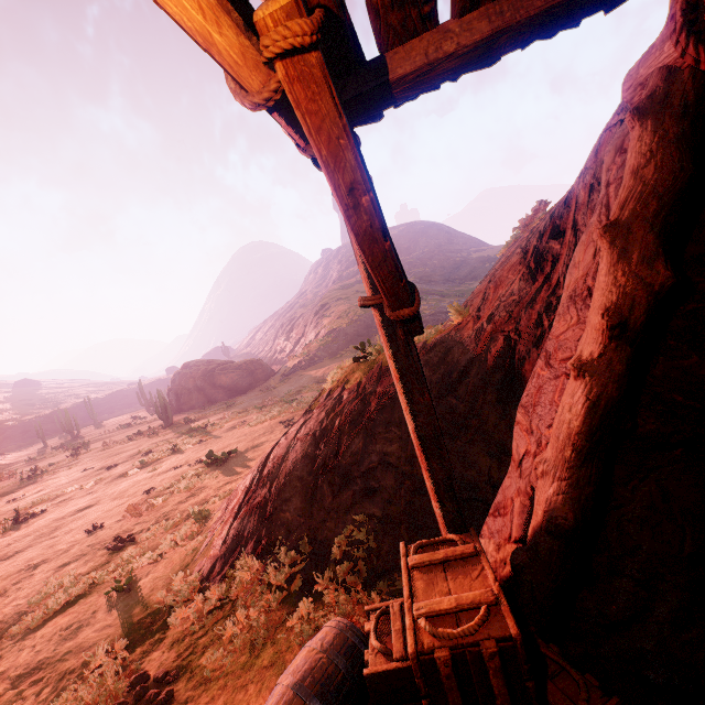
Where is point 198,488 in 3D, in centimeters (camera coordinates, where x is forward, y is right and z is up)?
(1109, -484, -428)

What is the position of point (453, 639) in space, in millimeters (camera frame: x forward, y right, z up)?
(2119, 606, -1725)

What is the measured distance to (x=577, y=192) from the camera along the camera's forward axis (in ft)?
16.4

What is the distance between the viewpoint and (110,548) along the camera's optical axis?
27.8ft

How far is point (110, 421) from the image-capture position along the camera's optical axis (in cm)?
5403

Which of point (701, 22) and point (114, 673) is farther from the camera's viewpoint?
point (114, 673)

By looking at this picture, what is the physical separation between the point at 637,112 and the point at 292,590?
594cm

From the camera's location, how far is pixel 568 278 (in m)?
3.31

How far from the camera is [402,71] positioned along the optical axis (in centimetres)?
200

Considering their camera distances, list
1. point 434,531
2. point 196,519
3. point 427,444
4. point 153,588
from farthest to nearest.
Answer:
point 196,519, point 153,588, point 434,531, point 427,444

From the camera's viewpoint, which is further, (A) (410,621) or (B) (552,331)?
(B) (552,331)

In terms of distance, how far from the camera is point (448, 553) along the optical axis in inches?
110

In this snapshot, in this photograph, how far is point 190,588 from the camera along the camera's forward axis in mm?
5789

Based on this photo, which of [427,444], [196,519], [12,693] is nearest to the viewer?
[427,444]

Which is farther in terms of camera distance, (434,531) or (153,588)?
(153,588)

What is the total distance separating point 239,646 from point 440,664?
334cm

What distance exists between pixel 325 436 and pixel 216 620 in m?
2.95

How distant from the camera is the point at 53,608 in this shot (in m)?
6.45

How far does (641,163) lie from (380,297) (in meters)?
1.90

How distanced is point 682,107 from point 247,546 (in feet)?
22.8

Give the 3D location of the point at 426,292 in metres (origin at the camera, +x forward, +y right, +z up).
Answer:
(49.28, 10.40, 8.39)

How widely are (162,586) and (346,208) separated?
7381 mm

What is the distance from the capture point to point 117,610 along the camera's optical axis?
234 inches
